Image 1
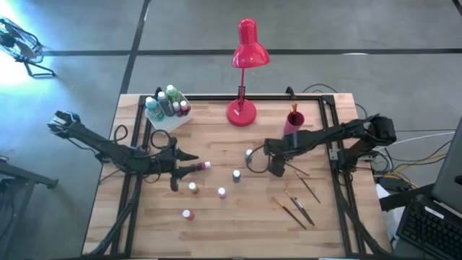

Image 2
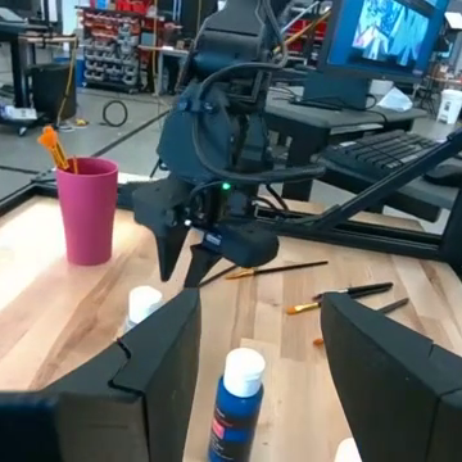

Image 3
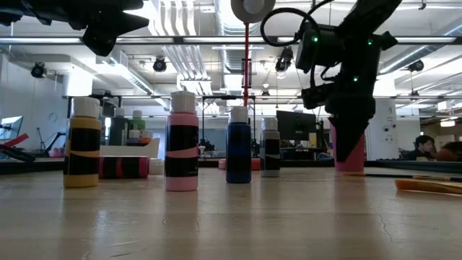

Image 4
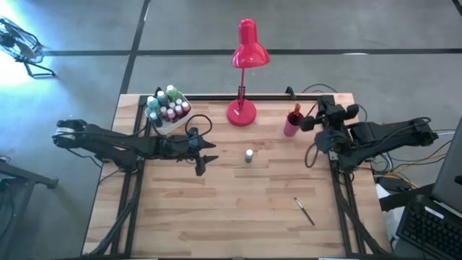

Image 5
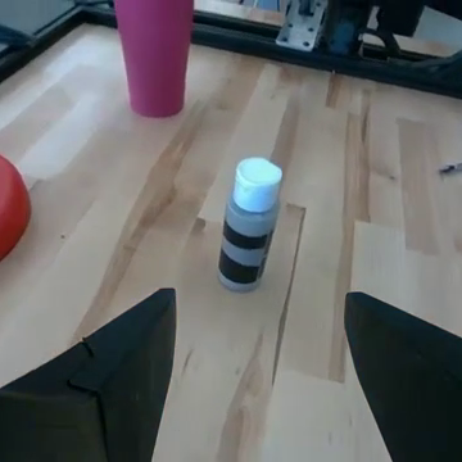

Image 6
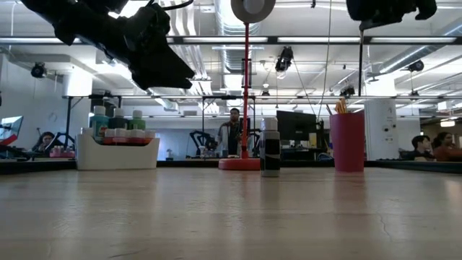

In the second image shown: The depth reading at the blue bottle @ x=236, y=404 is 28.5 centimeters.
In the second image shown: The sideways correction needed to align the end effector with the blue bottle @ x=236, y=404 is 0.2 centimeters left.
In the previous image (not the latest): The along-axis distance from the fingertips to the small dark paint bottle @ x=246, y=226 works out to 14.4 centimeters.
